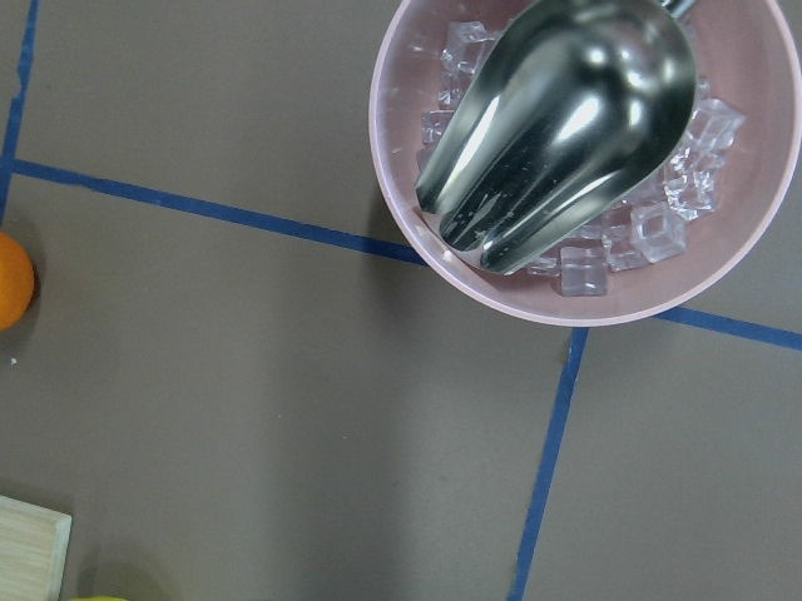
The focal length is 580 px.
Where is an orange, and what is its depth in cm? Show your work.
Location: (15, 262)
Endpoints: (17, 243), (17, 321)
Size in the image = 321 - 243 = 78 px
Actual size ~ 5.1 cm
Depth = focal length * actual size / size in the image = 580 * 5.1 / 78 = 37.9 cm
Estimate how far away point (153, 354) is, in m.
0.396
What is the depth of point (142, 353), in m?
0.396
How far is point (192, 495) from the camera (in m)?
0.397
